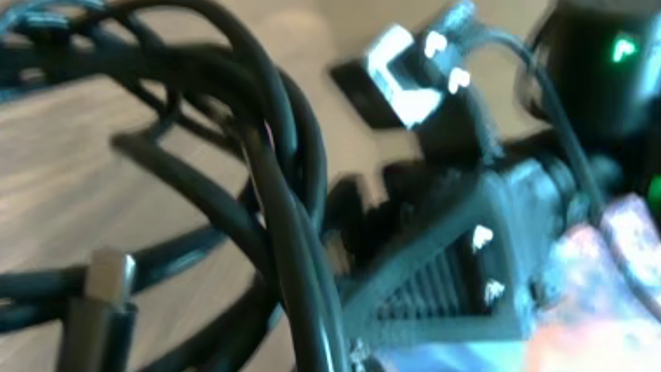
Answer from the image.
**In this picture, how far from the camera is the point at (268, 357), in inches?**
19.7 inches

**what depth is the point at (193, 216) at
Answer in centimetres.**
45.5 centimetres

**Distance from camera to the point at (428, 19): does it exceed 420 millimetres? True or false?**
true

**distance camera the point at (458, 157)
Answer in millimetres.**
253 millimetres

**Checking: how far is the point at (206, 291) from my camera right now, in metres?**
0.445 metres

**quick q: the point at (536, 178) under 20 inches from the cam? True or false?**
true

